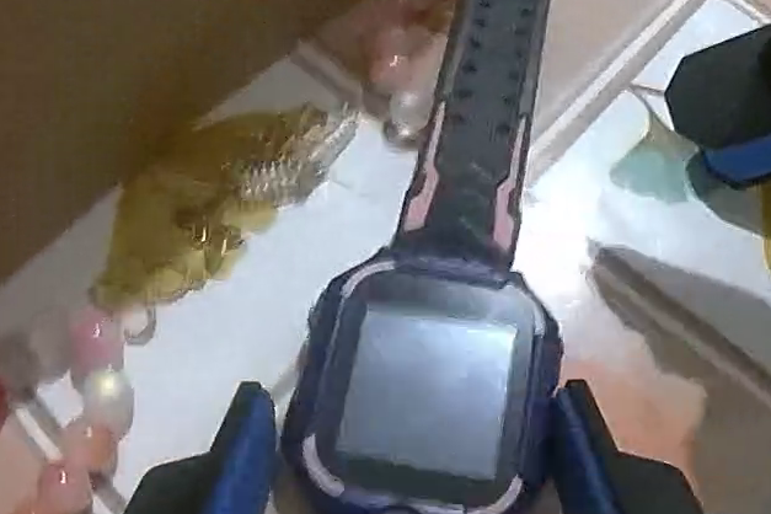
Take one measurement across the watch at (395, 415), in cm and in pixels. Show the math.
Actual span ≈ 3.8 cm
Opposite edges: (296, 390), (543, 454)
Span in pixels = √((543 − 296)² + (454 − 390)²) = 255 px
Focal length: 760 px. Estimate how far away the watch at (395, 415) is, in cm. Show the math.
Depth = focal length × actual span ÷ span in pixels = 760 × 3.8 ÷ 255 = 11.3 cm
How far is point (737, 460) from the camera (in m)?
0.123
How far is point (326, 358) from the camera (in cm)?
11.2
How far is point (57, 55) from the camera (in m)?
0.111
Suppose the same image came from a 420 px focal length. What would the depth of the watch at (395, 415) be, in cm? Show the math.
Depth = focal length × actual span ÷ span in pixels = 420 × 3.8 ÷ 255 = 6.3 cm
